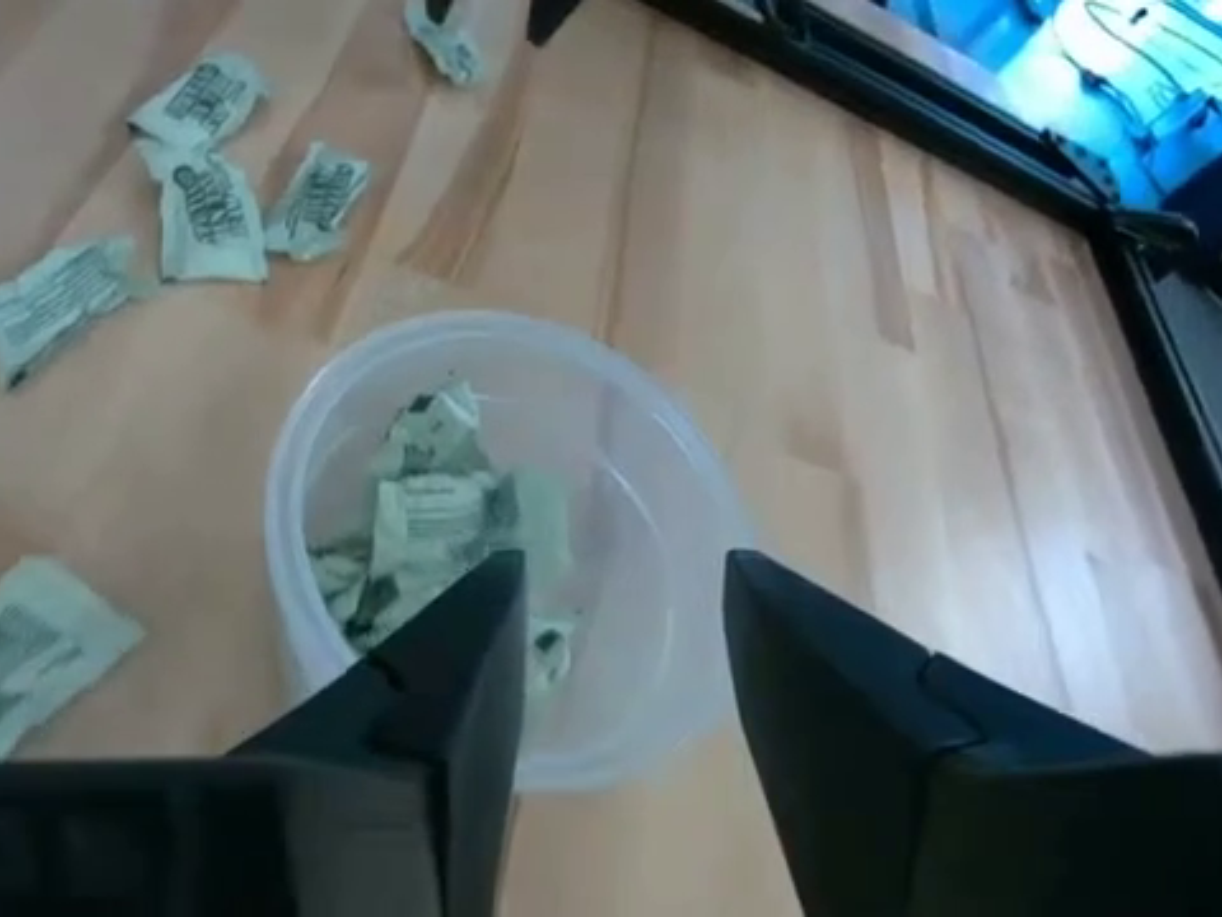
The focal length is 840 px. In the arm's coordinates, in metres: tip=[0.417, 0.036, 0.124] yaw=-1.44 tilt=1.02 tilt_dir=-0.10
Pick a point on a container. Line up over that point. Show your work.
Container: pixel (584, 421)
Where the gripper would land: (418, 814)
Offset right in the image ≈ 0.019 m
Offset up in the image ≈ 0.081 m
Image right, in the arm's axes = (cos(yaw), sin(yaw)) = (cos(-1.44), sin(-1.44)) = (0.130, -0.991)
Image up, in the arm's axes = (-sin(yaw), cos(yaw)) = (0.991, 0.130)
Move = offset right × image right + offset up × image up = 0.019 × (0.130, -0.991) + 0.081 × (0.991, 0.130) = (0.083, -0.008) m
New position = tip + move = (0.417, 0.036) + (0.083, -0.008) = (0.500, 0.028) m
Length of the move = √(0.083² + (-0.008)²) = 0.083 m
Lined up before the move (within 0.02 m)? 0.083 ≥ 0.02, so no
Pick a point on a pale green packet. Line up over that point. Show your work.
Pale green packet: pixel (210, 250)
Where the gripper would land: (418, 814)
Offset right in the image ≈ -0.089 m
Offset up in the image ≈ 0.163 m
Image right, in the arm's axes = (cos(yaw), sin(yaw)) = (cos(-1.44), sin(-1.44)) = (0.130, -0.991)
Image up, in the arm's axes = (-sin(yaw), cos(yaw)) = (0.991, 0.130)
Move = offset right × image right + offset up × image up = -0.089 × (0.130, -0.991) + 0.163 × (0.991, 0.130) = (0.150, 0.109) m
New position = tip + move = (0.417, 0.036) + (0.150, 0.109) = (0.567, 0.145) m
Length of the move = √(0.150² + 0.109²) = 0.185 m
Lined up before the move (within 0.02 m)? 0.185 ≥ 0.02, so no
